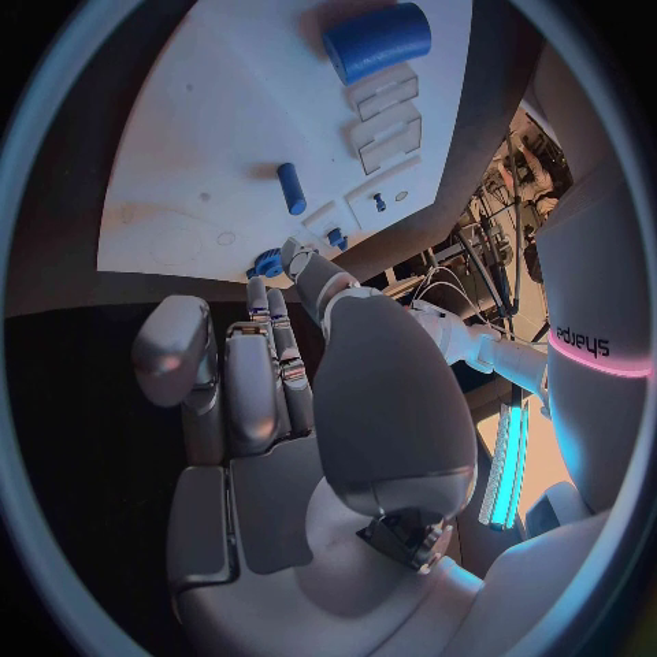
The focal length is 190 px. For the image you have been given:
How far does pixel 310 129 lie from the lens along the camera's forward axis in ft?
0.395

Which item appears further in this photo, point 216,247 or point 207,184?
point 216,247

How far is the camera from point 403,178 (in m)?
0.212

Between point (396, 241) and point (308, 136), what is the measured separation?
0.408m

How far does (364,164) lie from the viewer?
155 millimetres

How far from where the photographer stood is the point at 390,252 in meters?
0.546

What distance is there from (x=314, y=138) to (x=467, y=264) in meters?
1.643

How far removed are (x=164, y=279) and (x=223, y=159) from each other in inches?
7.60

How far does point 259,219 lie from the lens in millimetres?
201

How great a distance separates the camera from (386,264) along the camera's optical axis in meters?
0.660

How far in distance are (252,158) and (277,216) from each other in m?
0.089

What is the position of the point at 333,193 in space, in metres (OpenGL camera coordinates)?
(0.012, 0.136, -0.210)

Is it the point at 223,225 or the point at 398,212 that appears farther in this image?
the point at 398,212

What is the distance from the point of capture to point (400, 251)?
567 mm

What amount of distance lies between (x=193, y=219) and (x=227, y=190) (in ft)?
0.154

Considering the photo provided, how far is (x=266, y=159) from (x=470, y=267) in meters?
1.666

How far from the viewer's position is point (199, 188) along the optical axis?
0.394ft

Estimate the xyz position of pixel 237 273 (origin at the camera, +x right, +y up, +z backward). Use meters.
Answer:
(-0.150, 0.077, -0.295)

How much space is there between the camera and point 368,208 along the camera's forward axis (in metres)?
0.263

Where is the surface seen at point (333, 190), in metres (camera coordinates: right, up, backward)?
(0.012, 0.137, -0.205)

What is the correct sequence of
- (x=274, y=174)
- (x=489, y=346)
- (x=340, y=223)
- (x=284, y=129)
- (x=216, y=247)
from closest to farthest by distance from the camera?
(x=284, y=129) < (x=274, y=174) < (x=216, y=247) < (x=340, y=223) < (x=489, y=346)

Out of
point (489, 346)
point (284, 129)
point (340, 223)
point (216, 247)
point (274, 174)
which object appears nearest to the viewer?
point (284, 129)

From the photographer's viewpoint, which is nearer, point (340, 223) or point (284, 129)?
point (284, 129)
